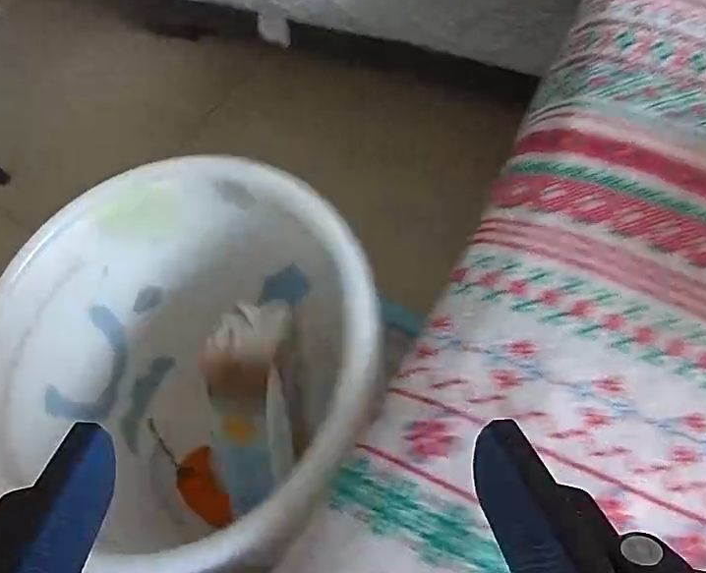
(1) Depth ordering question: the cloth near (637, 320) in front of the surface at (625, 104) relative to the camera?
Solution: yes
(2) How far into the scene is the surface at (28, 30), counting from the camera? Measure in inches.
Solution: 42 inches
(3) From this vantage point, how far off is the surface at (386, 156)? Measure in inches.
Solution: 26 inches
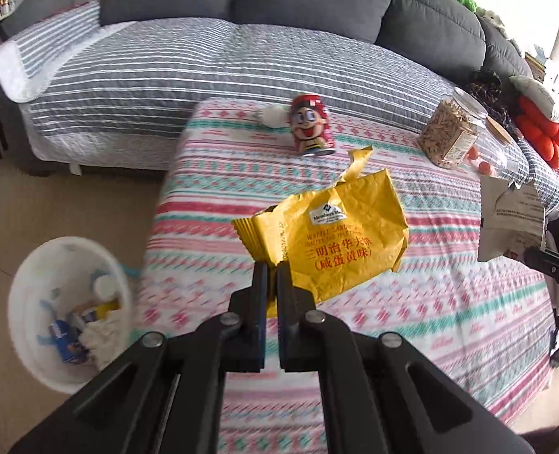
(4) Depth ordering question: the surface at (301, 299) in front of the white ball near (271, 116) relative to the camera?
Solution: yes
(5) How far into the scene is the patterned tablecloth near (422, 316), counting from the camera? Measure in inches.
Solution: 9 inches
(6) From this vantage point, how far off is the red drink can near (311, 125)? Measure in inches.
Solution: 12 inches
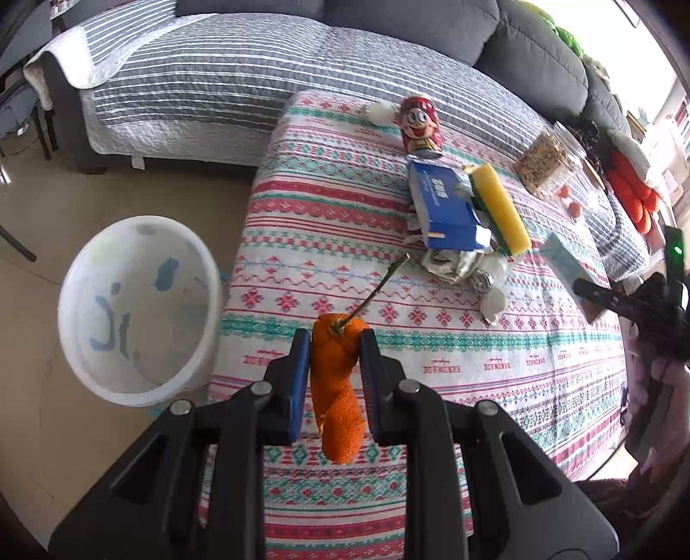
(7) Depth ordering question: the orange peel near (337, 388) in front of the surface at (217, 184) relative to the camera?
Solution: yes
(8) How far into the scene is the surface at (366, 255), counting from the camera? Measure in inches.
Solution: 10 inches
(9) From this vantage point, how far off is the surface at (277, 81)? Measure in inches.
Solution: 15 inches
